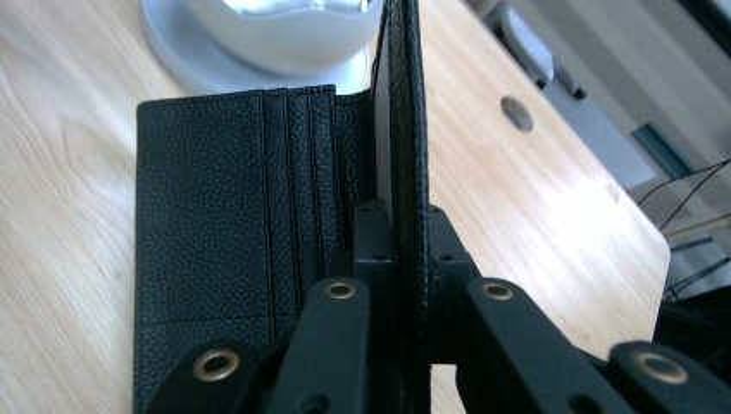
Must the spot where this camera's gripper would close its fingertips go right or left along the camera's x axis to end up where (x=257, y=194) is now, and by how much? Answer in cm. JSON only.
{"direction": "left", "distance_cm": 4.9}

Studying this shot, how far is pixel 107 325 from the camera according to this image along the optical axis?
0.167 m

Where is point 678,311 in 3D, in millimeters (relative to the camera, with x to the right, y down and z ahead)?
(867, 285, 1023)

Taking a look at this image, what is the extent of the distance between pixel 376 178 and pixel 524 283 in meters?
0.207

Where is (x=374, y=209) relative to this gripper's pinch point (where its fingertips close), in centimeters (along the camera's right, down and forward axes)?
(-0.6, -0.8, 0.3)

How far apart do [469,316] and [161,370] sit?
12.2 cm

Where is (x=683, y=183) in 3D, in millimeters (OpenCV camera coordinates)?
(997, -76, 1157)

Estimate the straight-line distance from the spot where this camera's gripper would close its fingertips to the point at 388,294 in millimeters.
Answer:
34

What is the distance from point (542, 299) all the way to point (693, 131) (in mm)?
1103

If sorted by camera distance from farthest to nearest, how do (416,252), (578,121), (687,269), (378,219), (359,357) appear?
(578,121) > (687,269) > (378,219) > (416,252) > (359,357)

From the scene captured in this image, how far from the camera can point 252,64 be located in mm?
236

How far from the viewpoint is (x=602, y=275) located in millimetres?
357

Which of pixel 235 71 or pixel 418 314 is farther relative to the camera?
pixel 235 71

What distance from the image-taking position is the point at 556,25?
3.815 feet

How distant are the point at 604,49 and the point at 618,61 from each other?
0.053 m

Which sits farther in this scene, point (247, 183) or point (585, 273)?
point (585, 273)

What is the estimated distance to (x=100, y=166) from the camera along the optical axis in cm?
19.4

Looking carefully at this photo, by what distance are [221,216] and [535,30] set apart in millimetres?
1366

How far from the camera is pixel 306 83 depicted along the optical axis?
0.264m

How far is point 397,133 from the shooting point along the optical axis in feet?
0.281

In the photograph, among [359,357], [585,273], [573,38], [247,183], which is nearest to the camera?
[359,357]

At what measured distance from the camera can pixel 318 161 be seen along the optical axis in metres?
0.146

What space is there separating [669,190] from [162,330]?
151.1 cm

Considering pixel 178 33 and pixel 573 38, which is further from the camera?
pixel 573 38

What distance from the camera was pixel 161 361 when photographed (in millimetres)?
138

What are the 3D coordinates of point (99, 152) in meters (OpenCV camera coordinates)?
(-0.141, -0.029, 0.197)

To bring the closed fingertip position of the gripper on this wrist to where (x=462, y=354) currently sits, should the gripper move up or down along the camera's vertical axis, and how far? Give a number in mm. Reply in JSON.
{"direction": "down", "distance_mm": 21}
